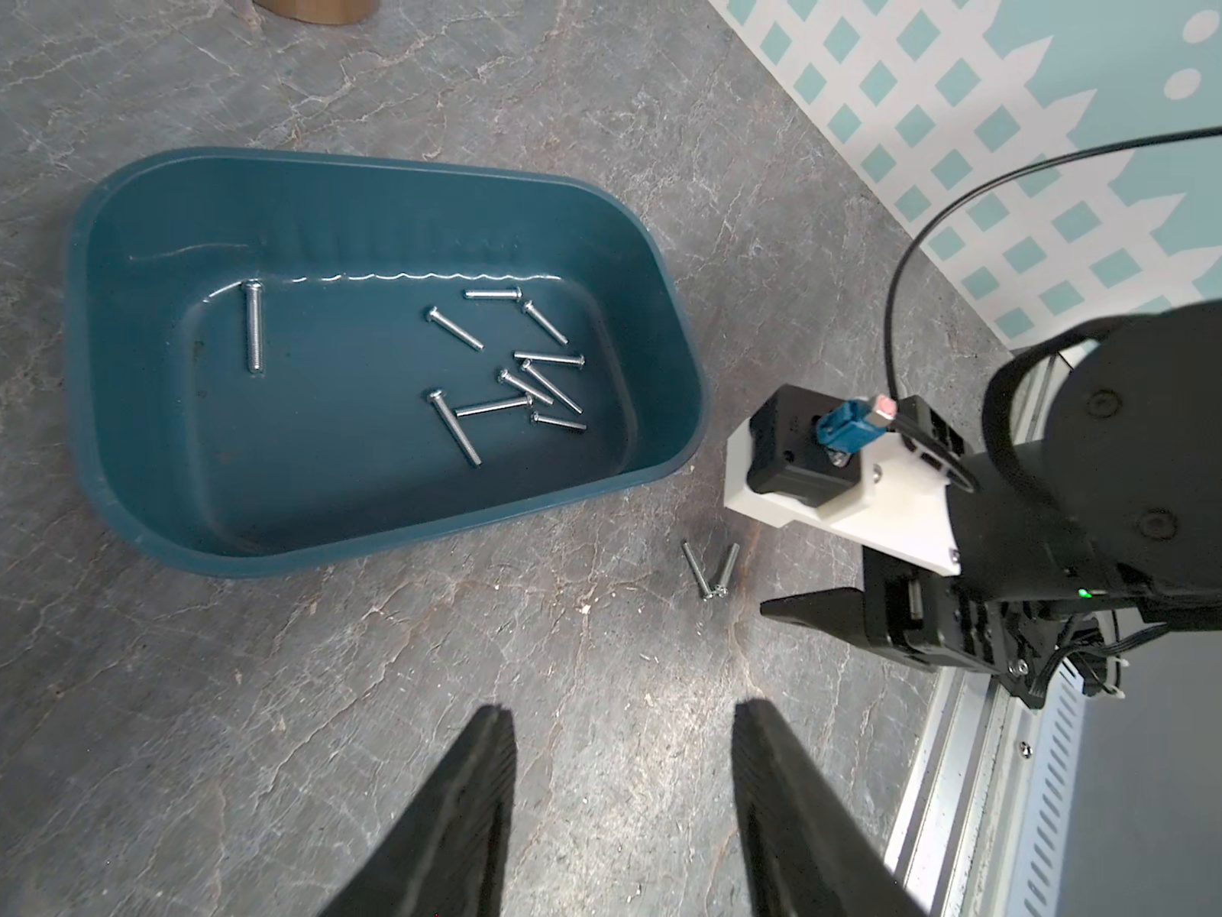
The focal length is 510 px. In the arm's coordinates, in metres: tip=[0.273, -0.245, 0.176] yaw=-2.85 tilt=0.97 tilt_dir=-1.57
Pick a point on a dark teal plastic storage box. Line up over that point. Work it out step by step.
Dark teal plastic storage box: at (286, 469)
Spot straight below the gripper: (476, 718)
Offset right in the image ≈ -0.096 m
Offset up in the image ≈ 0.095 m
Image right, in the arm's axes = (cos(yaw), sin(yaw)) = (cos(-2.85), sin(-2.85)) = (-0.958, -0.287)
Image up, in the arm's axes = (-sin(yaw), cos(yaw)) = (0.287, -0.958)
Move = offset right × image right + offset up × image up = -0.096 × (-0.958, -0.287) + 0.095 × (0.287, -0.958) = (0.119, -0.063) m
Target = tip + move = (0.273, -0.245) + (0.119, -0.063) = (0.392, -0.308) m
Length of the move = √(0.119² + (-0.063)²) = 0.135 m
Lined up to begin with (within 0.02 m)? 0.135 ≥ 0.02, so no
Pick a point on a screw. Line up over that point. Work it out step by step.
Screw: at (434, 313)
Spot straight below the gripper: (476, 718)
Offset right in the image ≈ -0.045 m
Offset up in the image ≈ 0.186 m
Image right, in the arm's axes = (cos(yaw), sin(yaw)) = (cos(-2.85), sin(-2.85)) = (-0.958, -0.287)
Image up, in the arm's axes = (-sin(yaw), cos(yaw)) = (0.287, -0.958)
Move = offset right × image right + offset up × image up = -0.045 × (-0.958, -0.287) + 0.186 × (0.287, -0.958) = (0.096, -0.165) m
Target = tip + move = (0.273, -0.245) + (0.096, -0.165) = (0.369, -0.410) m
Length of the move = √(0.096² + (-0.165)²) = 0.191 m
Lined up to begin with (within 0.02 m)? 0.191 ≥ 0.02, so no
